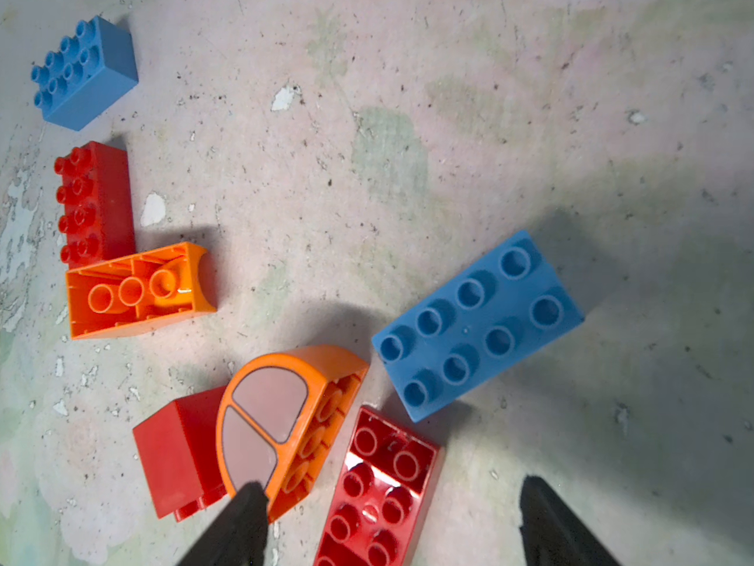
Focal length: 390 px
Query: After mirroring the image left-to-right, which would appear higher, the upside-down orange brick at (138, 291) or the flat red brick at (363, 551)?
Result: the upside-down orange brick
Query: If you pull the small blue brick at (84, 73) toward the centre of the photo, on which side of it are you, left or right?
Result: right
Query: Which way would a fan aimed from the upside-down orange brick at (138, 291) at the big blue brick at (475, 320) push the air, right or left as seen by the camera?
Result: right
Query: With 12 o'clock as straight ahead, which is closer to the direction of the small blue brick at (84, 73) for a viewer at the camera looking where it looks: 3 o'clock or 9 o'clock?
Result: 9 o'clock
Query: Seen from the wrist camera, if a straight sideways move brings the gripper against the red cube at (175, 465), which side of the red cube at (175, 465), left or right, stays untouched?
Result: left
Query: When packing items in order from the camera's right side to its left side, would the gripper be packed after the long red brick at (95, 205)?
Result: no
